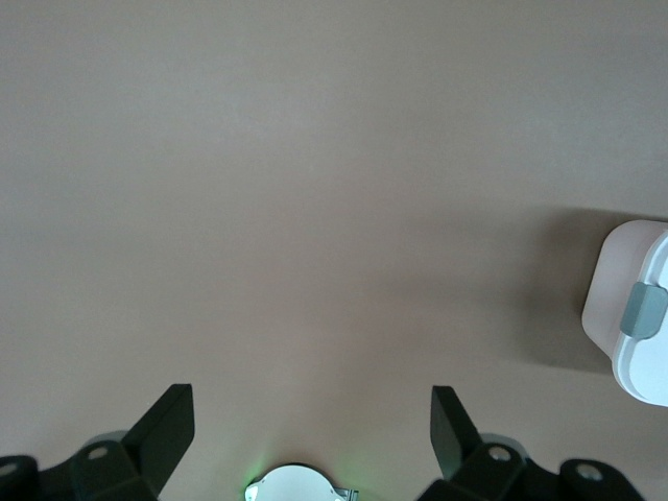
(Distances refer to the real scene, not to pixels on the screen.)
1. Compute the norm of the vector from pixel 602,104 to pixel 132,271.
75.6 centimeters
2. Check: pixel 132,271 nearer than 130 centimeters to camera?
yes
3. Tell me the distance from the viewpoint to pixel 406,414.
69.6 centimeters
